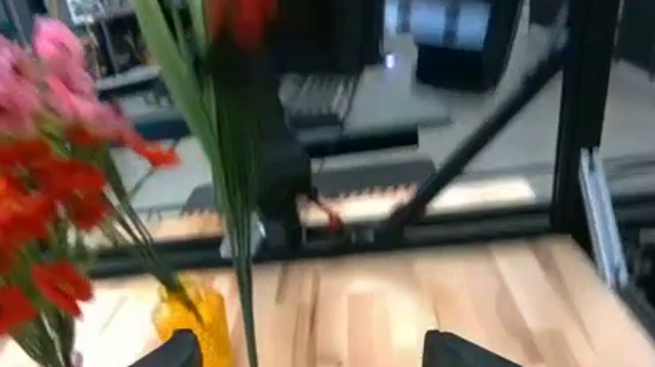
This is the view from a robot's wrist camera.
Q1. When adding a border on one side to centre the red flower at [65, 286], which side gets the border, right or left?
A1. Left.

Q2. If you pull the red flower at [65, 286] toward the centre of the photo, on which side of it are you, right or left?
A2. Right.

